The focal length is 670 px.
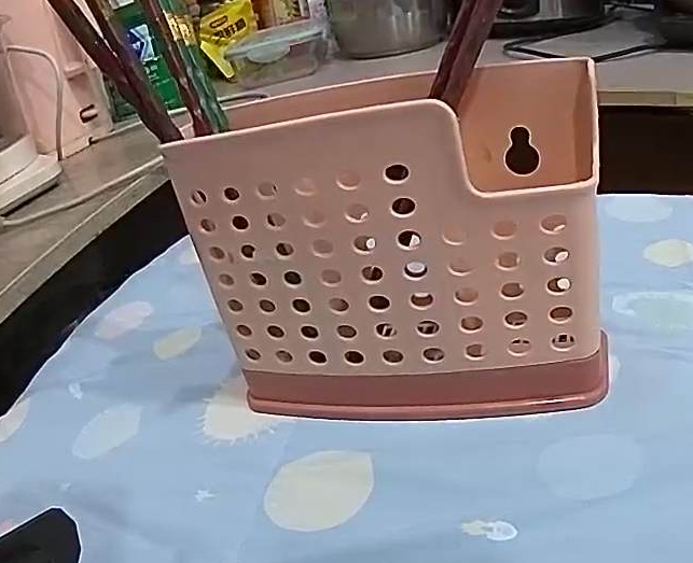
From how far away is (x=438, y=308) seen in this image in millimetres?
279

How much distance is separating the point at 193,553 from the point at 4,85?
25.09 inches

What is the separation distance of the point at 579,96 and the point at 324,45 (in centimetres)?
73.7

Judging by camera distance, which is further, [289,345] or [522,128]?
[289,345]

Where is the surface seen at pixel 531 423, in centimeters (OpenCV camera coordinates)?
(8.1, 6.2, 28.2)

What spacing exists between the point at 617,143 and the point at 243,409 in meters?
0.564

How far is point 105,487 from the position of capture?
32.5 centimetres

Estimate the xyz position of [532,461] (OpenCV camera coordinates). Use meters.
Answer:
(0.076, 0.074, 0.261)

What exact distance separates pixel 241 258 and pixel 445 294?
0.309ft

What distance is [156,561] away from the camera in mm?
270

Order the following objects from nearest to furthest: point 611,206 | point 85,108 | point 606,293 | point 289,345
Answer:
point 289,345 < point 606,293 < point 611,206 < point 85,108

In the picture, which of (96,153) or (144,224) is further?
(96,153)

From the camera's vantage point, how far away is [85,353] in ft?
1.498

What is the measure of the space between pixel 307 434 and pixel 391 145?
0.145 m

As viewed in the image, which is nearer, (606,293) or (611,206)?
(606,293)

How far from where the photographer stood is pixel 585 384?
0.928 ft

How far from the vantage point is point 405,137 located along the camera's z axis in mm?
245

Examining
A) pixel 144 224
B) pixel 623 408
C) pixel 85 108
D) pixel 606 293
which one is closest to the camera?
pixel 623 408

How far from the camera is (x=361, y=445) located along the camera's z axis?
0.300 meters

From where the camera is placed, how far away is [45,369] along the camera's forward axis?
17.96 inches

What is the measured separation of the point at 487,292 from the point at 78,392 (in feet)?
0.936

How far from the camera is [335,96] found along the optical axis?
1.020 feet

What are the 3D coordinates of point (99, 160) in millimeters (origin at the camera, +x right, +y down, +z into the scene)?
(-281, -140, 710)
